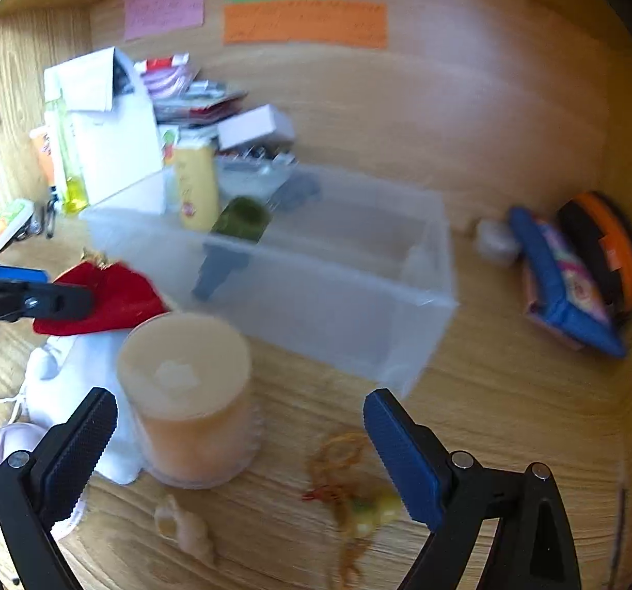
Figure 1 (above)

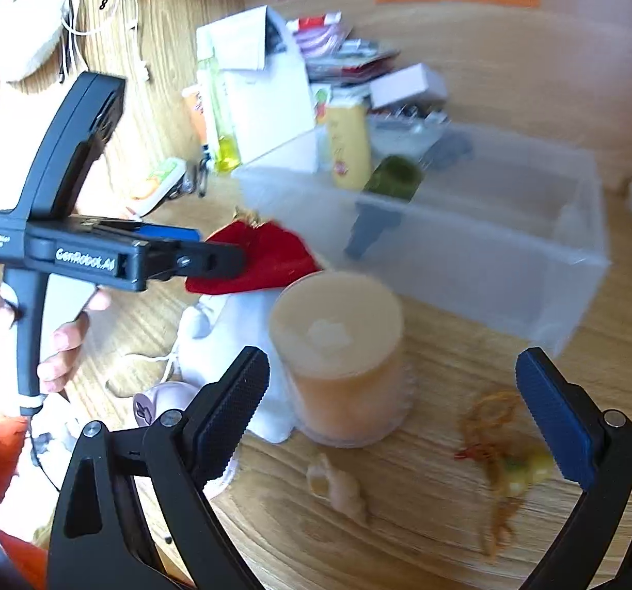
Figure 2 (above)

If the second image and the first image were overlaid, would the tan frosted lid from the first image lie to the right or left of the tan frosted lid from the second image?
left
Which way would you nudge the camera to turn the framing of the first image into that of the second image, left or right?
left
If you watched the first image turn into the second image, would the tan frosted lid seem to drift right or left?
right
